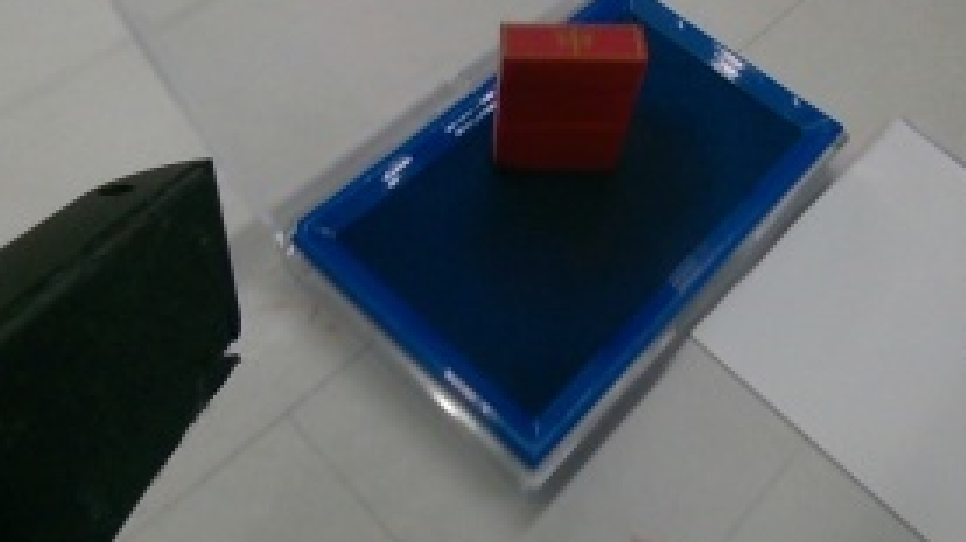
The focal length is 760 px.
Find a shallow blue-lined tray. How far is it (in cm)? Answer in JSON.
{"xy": [523, 274], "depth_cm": 18.5}
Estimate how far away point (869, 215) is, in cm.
22.1
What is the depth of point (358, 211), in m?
0.189
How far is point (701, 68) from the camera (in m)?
0.226
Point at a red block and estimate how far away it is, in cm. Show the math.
Position in the image: (568, 64)
Edge pixels: (498, 97), (635, 97)
Apparent size = 635 - 498 = 137 px
Real size ≈ 3.2 cm
Distance = focal length · real size / apparent size = 760 · 3.2 / 137 = 17.8 cm
